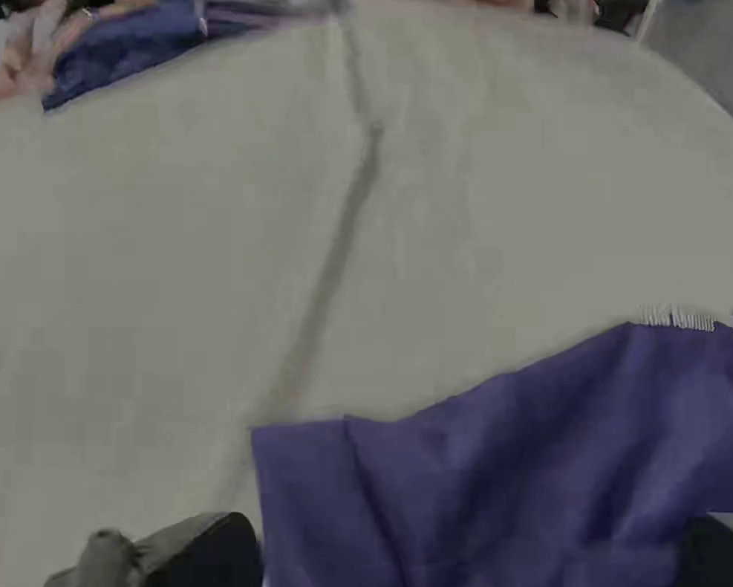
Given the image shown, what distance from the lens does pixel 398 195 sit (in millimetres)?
344

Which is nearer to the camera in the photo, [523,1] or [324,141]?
[324,141]

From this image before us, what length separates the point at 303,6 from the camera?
67.9 centimetres

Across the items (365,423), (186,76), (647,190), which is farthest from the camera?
(186,76)

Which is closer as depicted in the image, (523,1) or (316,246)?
(316,246)

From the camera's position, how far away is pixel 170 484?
19.9 centimetres

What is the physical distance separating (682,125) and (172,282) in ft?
2.420

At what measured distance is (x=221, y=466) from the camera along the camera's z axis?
0.205m

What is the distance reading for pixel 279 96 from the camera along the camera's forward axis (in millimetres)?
450

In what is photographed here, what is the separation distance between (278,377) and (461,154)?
273 millimetres

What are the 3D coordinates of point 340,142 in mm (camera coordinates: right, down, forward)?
(-29, -142, 388)

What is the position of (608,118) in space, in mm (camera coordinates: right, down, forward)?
(320, -253, 488)

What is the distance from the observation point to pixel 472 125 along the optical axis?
0.428 m

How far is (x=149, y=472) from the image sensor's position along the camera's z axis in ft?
0.662

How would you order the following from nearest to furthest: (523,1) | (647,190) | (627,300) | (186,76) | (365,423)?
(365,423) → (627,300) → (647,190) → (186,76) → (523,1)

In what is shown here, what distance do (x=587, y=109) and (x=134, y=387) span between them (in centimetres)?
59.8

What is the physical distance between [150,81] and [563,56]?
0.682 meters

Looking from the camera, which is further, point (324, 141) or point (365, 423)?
point (324, 141)

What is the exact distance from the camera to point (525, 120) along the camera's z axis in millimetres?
447

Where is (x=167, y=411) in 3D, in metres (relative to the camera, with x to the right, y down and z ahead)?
(-0.117, 0.064, 0.225)

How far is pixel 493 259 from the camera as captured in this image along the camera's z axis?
0.994 ft

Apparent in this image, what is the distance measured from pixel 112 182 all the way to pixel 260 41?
0.361 m

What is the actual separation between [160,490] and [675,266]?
1.405 ft
